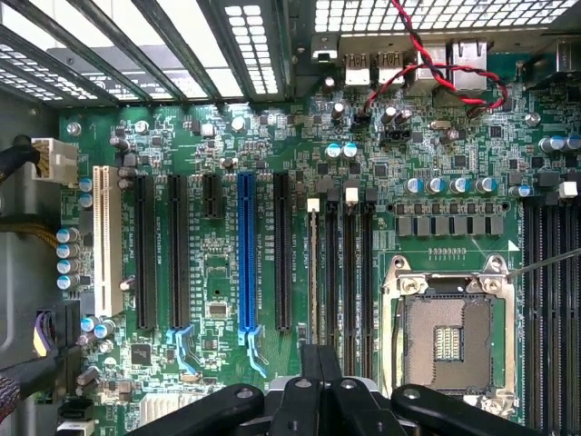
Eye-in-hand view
### Estimate how far from the lens the spot at pixel (63, 308) is.
(A) 11 cm
(B) 20 cm
(C) 37 cm
(D) 6 cm
(B) 20 cm

### camera to the spot at pixel (34, 15) distance pls
(A) 4 cm
(B) 22 cm
(C) 12 cm
(D) 7 cm
(C) 12 cm

### What depth would a depth sensor at the camera report for the spot at pixel (461, 302)?
(A) 10 cm
(B) 21 cm
(B) 21 cm

### In this picture, how far from the camera is the spot at pixel (146, 218)?
(A) 37 cm
(B) 12 cm
(C) 21 cm
(C) 21 cm

### Along the viewing direction, how far away is the spot at pixel (250, 230)?
(A) 5 cm
(B) 20 cm
(C) 10 cm
(D) 2 cm
(B) 20 cm

### Camera distance of the spot at pixel (405, 271)?
(A) 21 cm
(B) 5 cm
(C) 10 cm
(A) 21 cm

